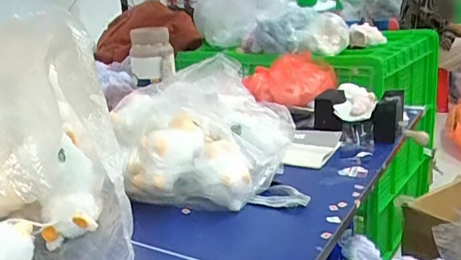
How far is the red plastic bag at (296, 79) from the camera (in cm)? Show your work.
Opposite edges: (255, 99), (329, 64)
Real span ≈ 18.6 cm
Span in pixels = √((329 - 255)² + (99 - 64)²) = 82 px
Focal length ≈ 470 px
Distance from the camera = focal length × real span / span in pixels = 470 × 18.6 / 82 = 106.6 cm
